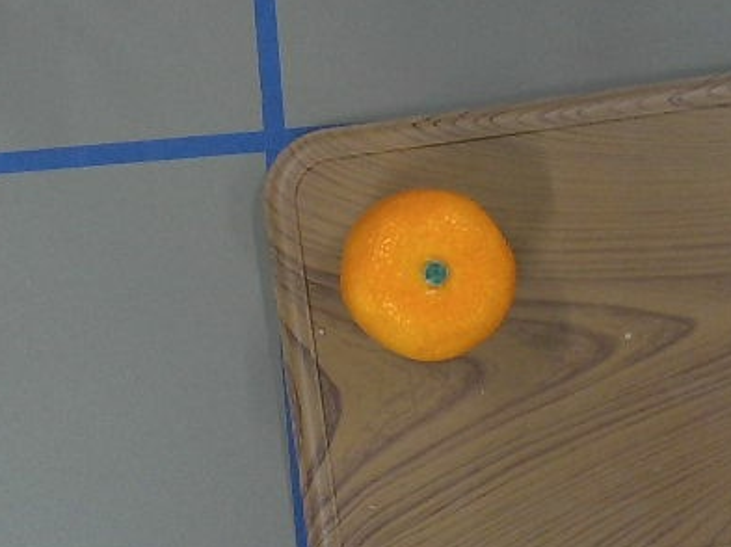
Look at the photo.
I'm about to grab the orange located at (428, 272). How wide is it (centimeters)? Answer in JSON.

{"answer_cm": 7.0}

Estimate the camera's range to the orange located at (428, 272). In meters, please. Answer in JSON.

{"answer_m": 0.342}

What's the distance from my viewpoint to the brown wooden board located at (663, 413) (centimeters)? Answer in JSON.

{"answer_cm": 38.3}

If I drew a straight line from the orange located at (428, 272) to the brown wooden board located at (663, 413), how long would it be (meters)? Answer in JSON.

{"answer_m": 0.136}

